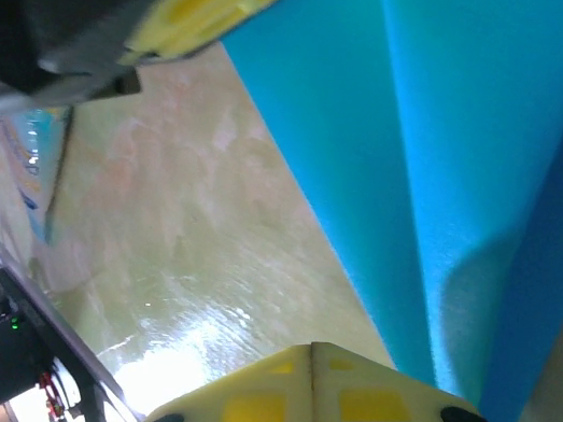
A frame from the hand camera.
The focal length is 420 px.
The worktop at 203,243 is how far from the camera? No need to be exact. That's 0.15 metres.
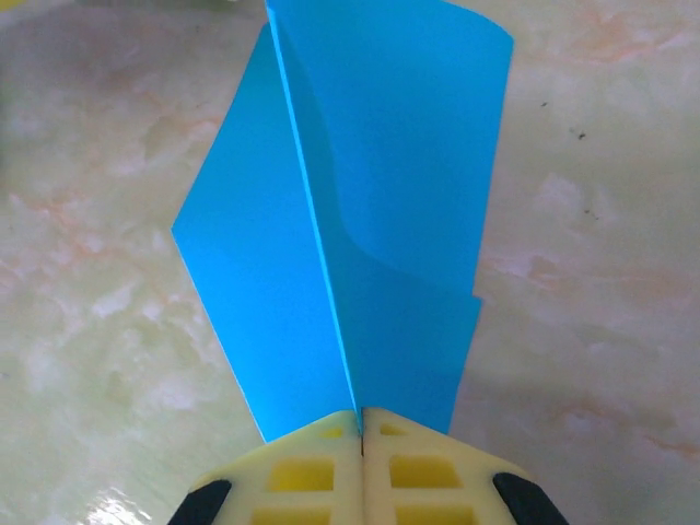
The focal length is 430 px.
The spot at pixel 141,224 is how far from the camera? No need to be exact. That's 0.15 metres.
